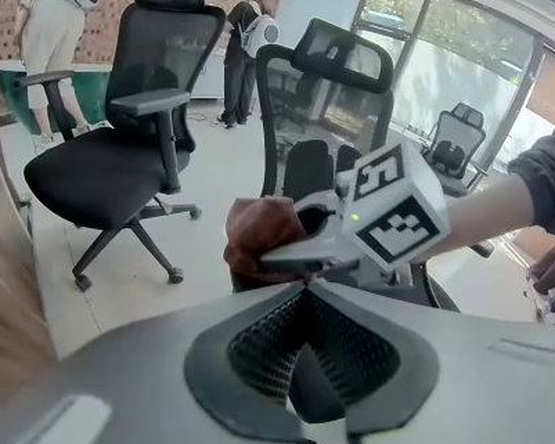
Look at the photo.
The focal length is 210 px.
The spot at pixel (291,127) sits 54 centimeters from the camera.
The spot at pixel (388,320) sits 7 centimeters from the camera.
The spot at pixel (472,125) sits 135 centimeters from the camera.
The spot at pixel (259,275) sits 25 centimeters from the camera.
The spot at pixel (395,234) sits 14 centimeters from the camera.
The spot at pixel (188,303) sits 81 centimeters from the camera.
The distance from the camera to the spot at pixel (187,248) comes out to 99 centimeters.
